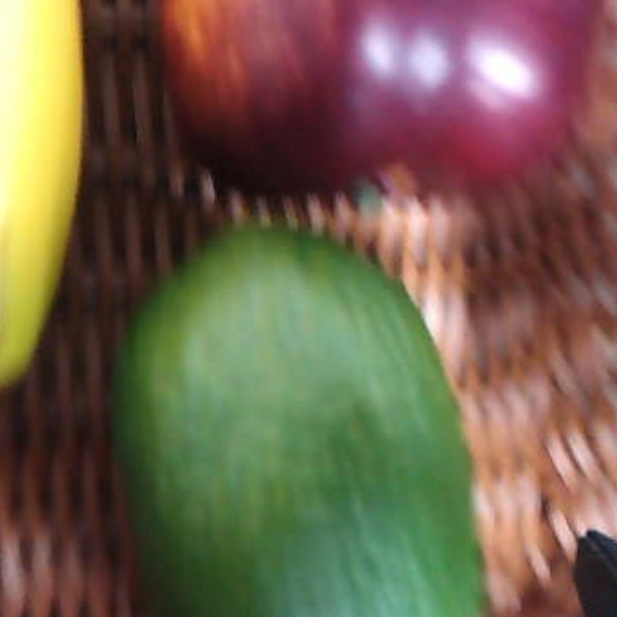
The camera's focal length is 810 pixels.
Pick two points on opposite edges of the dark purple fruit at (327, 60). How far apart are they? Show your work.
True size ≈ 5.8 cm
Endpoints: (168, 60), (589, 60)
Size in pixels = 589 - 168 = 421 px
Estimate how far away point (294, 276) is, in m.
0.116
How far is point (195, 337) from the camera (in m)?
0.111
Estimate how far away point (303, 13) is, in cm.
9.8
